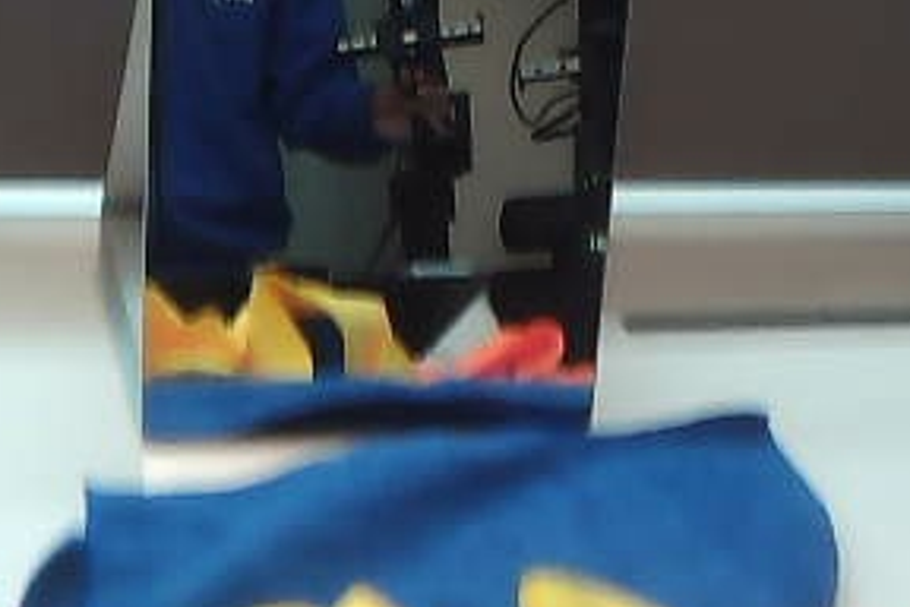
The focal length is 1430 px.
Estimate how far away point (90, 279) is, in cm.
69.2
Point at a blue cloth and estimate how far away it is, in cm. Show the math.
Location: (693, 516)
Edges: (29, 588), (831, 545)
Span in the image = sqrt((831 - 29)^2 + (588 - 545)^2) = 803 px
True span: about 29.4 cm
Distance = focal length * true span / span in the image = 1430 * 29.4 / 803 = 52.4 cm
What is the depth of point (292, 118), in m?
0.569
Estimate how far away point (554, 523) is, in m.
0.550
